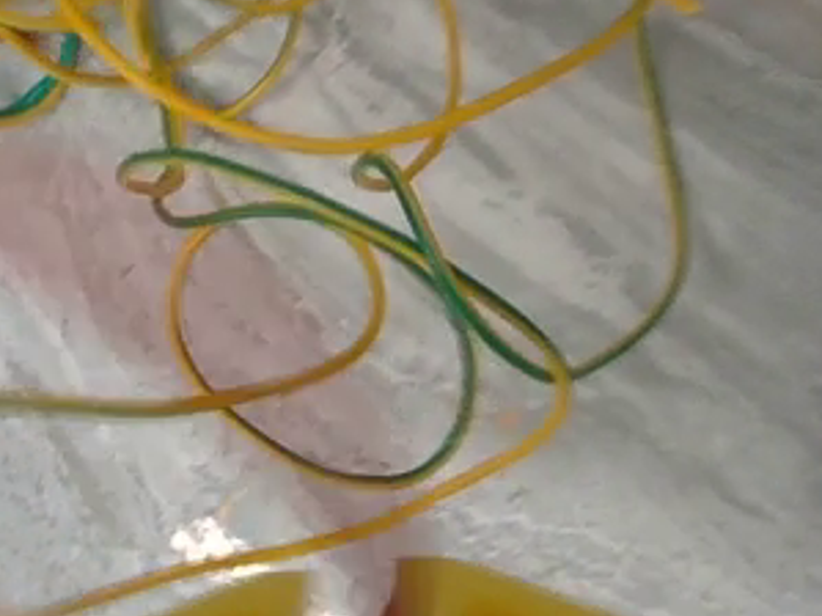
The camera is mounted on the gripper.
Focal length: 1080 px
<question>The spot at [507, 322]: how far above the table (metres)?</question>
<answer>0.000 metres</answer>
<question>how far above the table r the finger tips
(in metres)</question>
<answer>0.081 metres</answer>
